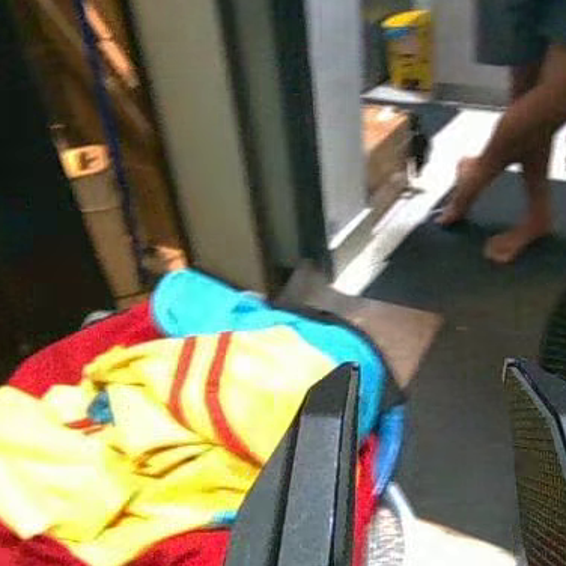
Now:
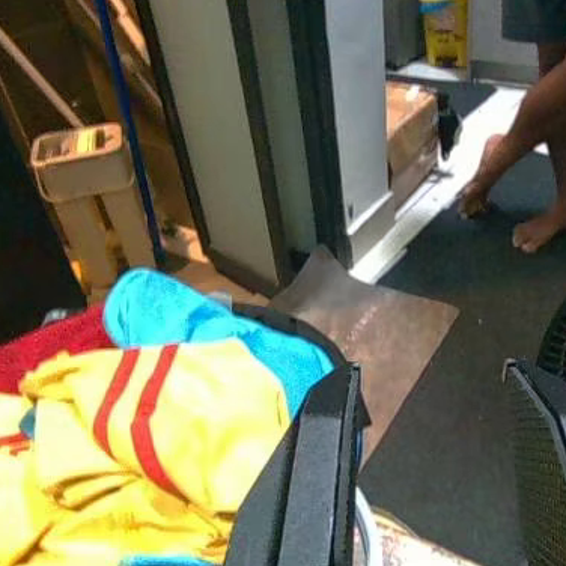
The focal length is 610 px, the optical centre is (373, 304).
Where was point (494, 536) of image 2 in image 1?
[489, 525]
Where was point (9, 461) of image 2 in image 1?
[85, 440]
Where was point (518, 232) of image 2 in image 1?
[493, 244]
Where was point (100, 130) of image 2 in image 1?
[83, 151]
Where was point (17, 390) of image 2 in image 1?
[75, 381]
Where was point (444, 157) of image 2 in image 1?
[417, 174]
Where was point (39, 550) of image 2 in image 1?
[127, 514]
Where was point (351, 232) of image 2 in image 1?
[333, 246]
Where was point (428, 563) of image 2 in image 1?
[440, 543]
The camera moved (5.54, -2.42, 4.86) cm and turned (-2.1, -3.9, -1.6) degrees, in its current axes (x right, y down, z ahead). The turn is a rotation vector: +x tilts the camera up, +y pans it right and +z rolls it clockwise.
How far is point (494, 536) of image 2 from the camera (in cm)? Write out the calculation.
Same point in image 1: (489, 525)
Lens distortion: small
Corrected for the turn = (489, 525) rotated by (2.1, 3.9, 1.6) degrees = (525, 507)
Parallax in x = 525 - 494 = 31 px
Pixels from centre = 525 - 373 = 152 px
Depth = (focal length × move right - pixels from centre × move ahead) / parallax = (610 × 5.54 - 152 × 4.86) / 31 = (3379.4 - 738.72) / 31 = 2640.68 / 31 = 85.2 cm
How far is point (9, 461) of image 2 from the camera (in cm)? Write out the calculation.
Same point in image 1: (85, 440)
Lens distortion: small
Corrected for the turn = (85, 440) rotated by (2.1, 3.9, 1.6) degrees = (133, 406)
Parallax in x = 133 - 9 = 124 px
Pixels from centre = 133 - 373 = -240 px
Depth = (focal length × move right - pixels from centre × move ahead) / parallax = (610 × 5.54 - (-240) × 4.86) / 124 = (3379.4 - (-1166.4)) / 124 = 4545.8 / 124 = 36.7 cm
